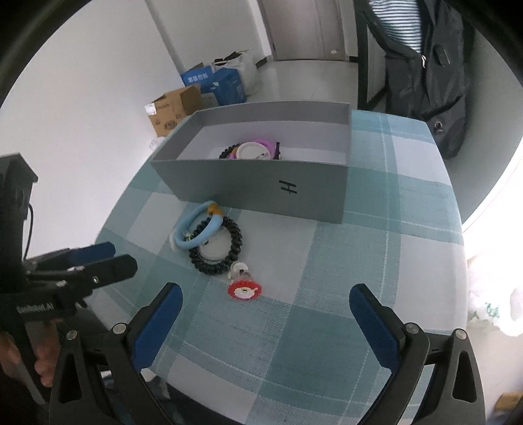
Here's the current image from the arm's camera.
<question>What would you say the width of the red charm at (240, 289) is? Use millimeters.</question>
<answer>About 23 mm.</answer>
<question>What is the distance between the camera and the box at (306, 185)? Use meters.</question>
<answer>About 0.132 m.</answer>
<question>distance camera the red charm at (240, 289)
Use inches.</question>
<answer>About 5.2 in.</answer>
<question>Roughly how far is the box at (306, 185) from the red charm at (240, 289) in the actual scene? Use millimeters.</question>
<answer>About 83 mm.</answer>
